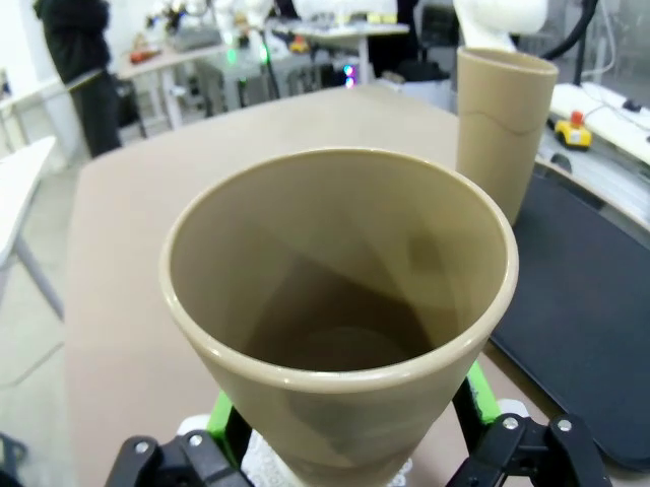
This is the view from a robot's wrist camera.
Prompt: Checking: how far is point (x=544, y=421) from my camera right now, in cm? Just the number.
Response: 18.5

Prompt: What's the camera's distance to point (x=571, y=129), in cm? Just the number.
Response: 76.3

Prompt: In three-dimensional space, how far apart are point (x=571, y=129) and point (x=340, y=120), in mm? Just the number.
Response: 645

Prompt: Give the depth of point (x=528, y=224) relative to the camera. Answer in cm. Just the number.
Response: 33.1

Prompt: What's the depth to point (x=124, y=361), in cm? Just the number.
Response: 24.0

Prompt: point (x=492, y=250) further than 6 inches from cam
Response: no

